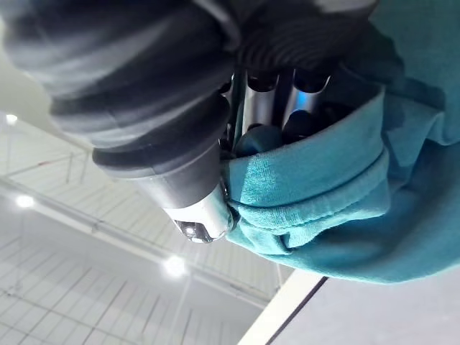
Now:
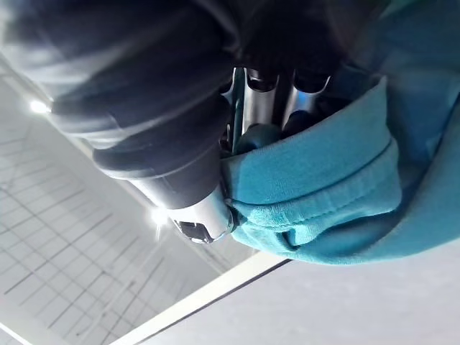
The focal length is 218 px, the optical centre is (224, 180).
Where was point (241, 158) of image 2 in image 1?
moved
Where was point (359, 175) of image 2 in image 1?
moved
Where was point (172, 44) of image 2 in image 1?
on the gripper
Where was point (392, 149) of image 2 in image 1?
moved
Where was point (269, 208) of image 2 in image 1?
moved
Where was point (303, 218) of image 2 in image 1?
moved
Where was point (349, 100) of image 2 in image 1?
on the gripper
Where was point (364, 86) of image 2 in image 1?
on the gripper
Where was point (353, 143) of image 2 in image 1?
moved
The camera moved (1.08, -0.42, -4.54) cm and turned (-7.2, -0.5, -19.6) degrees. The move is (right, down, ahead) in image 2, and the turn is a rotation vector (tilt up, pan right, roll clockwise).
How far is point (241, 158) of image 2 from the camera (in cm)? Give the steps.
Match in image 1: it moved, so can't triangulate
Depth ≈ 7.2 cm
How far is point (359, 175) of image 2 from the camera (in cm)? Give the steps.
Match in image 1: it moved, so can't triangulate
Depth ≈ 7.2 cm
